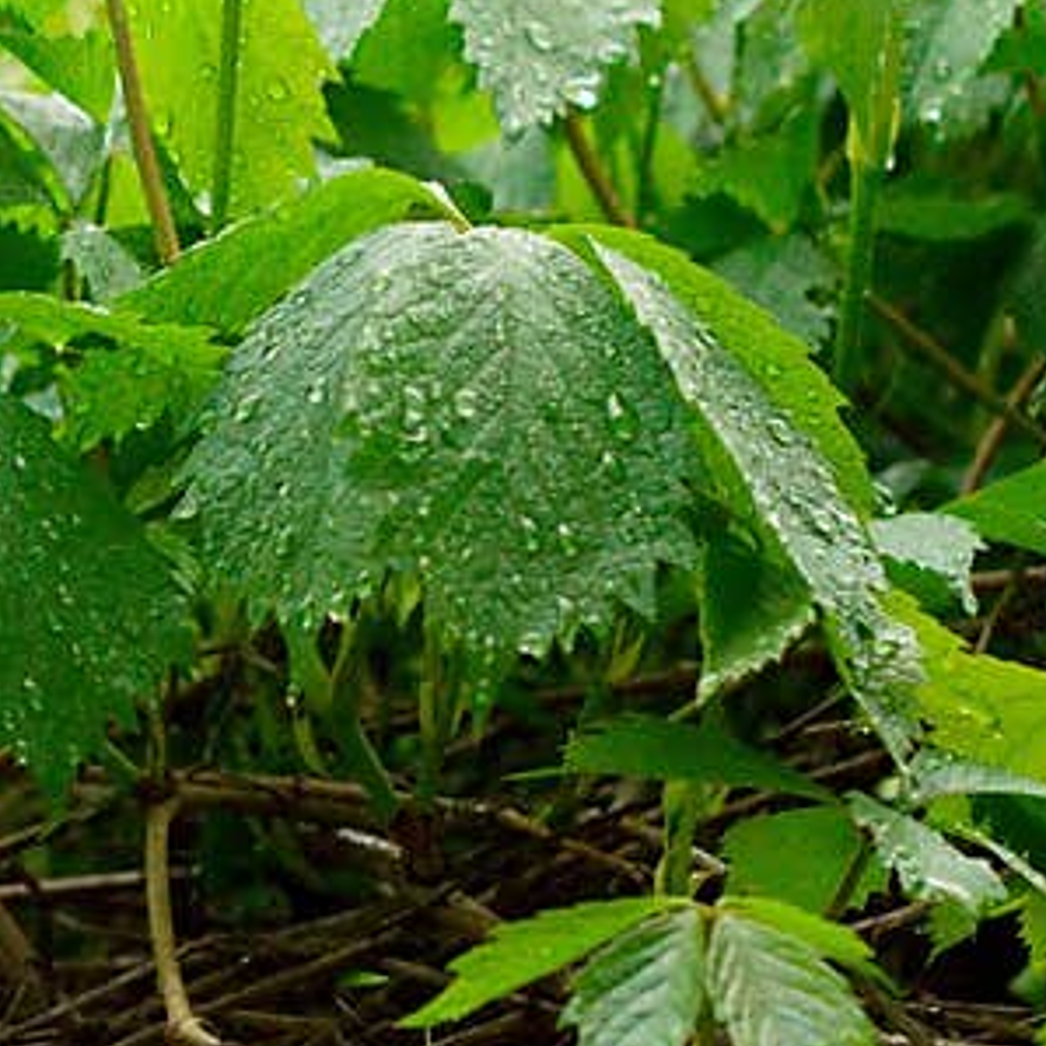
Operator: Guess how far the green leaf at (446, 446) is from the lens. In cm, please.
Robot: 60.2
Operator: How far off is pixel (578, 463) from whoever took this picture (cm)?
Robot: 60.2
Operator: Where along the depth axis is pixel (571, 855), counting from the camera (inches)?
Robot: 27.8
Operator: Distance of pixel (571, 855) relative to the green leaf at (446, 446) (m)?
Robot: 0.134
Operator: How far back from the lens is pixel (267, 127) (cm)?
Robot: 70.8
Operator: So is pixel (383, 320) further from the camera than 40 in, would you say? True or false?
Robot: false
